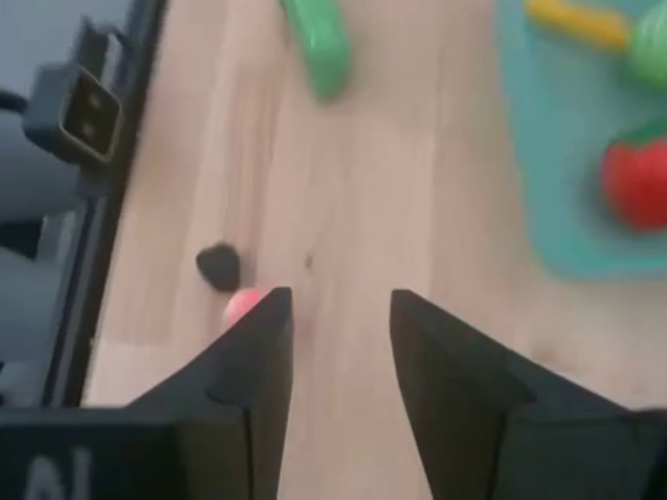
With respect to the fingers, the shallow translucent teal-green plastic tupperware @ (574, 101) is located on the right.
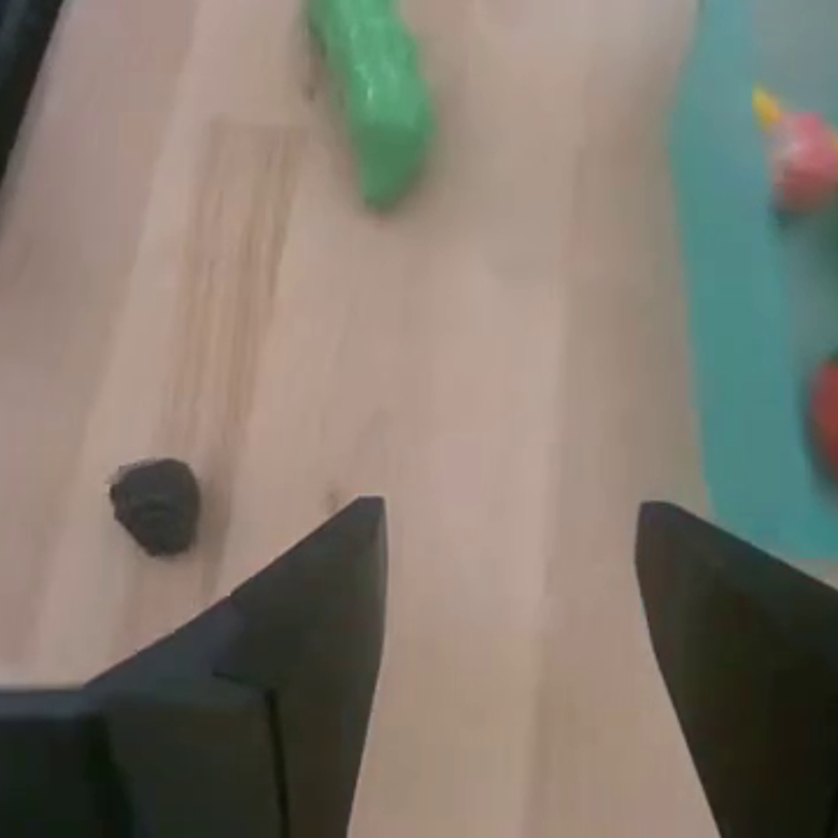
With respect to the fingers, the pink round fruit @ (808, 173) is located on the right.
